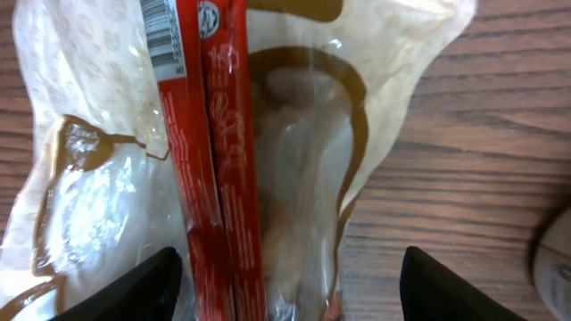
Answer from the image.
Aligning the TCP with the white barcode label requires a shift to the left.
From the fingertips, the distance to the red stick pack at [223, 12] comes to 7.7cm.
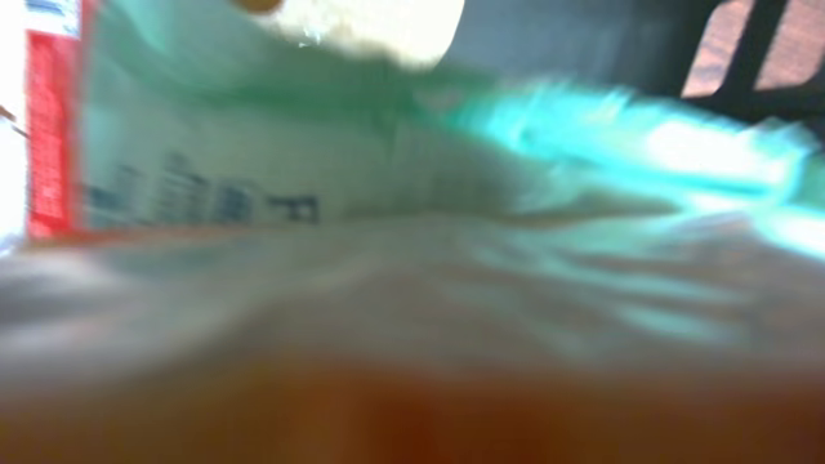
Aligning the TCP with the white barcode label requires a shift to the left.
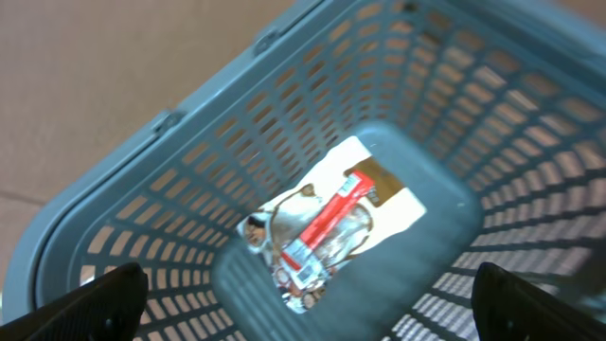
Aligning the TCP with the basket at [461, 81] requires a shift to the right.
